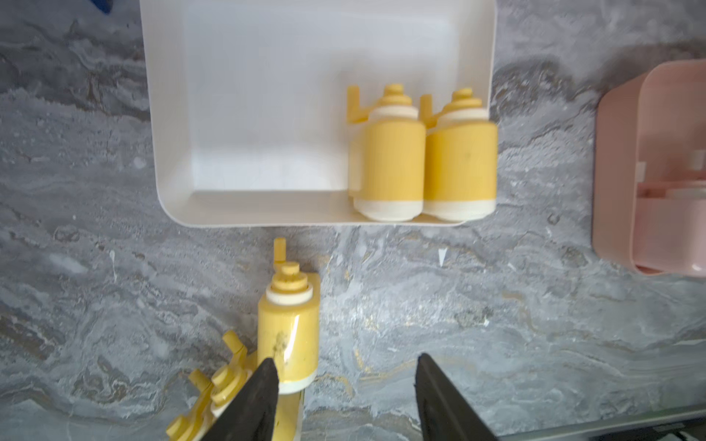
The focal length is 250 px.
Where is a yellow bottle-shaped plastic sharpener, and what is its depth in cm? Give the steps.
Location: (462, 135)
Opposite edges: (457, 90), (462, 221)
Span in the image = √((462 − 457)² + (221 − 90)²) = 131 px
Actual span ≈ 8.8 cm
Depth = focal length × actual span / span in the image = 250 × 8.8 / 131 = 16.8 cm
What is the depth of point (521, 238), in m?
0.273
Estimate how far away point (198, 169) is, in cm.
22.9
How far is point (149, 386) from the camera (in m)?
0.254
